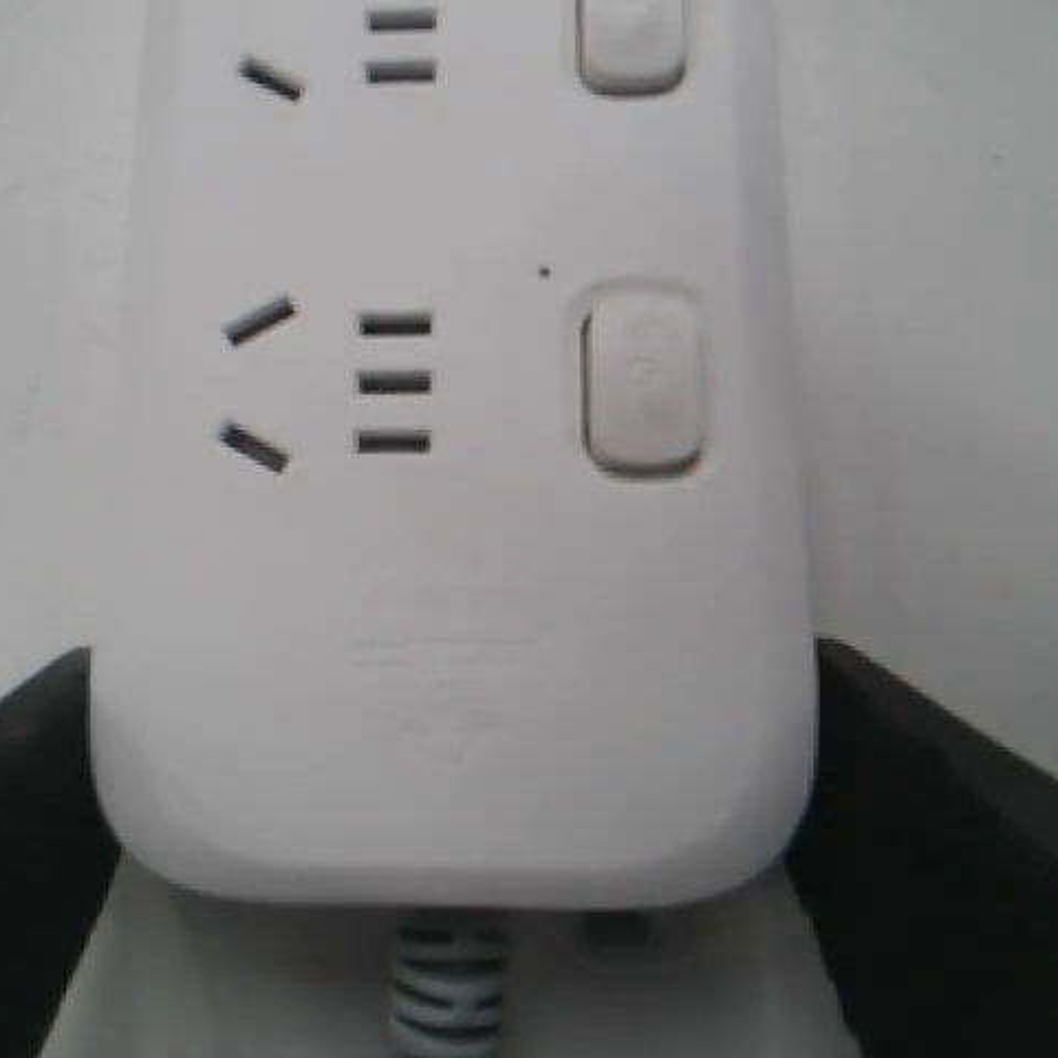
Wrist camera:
I'd like to know the width of the switch at <642, 373>. In cm, please. A rough figure will do.
It's about 1 cm across.
The length of the switch at <642, 373> is what in cm? A rough figure will do.
Around 2 cm, longest side.
